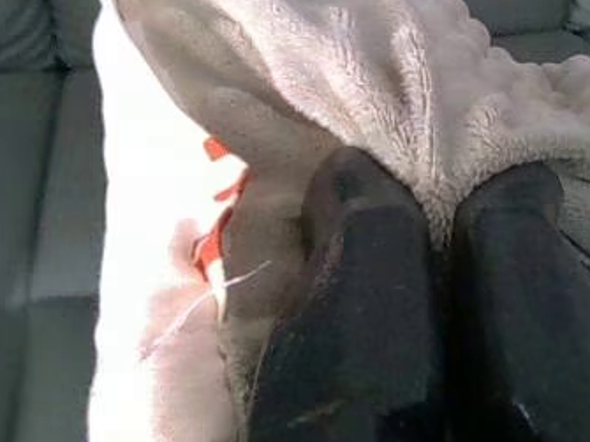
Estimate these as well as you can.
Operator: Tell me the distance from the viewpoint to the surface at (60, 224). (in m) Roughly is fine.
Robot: Around 0.54 metres.
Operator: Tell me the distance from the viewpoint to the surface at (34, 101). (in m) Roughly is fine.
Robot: Around 0.66 metres.
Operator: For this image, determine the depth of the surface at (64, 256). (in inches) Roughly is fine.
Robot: Around 20 inches.
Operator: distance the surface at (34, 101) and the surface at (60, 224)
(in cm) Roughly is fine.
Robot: Around 17 centimetres.
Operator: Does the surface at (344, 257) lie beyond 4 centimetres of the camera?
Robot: Yes.
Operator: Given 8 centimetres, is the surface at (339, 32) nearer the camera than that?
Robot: No.
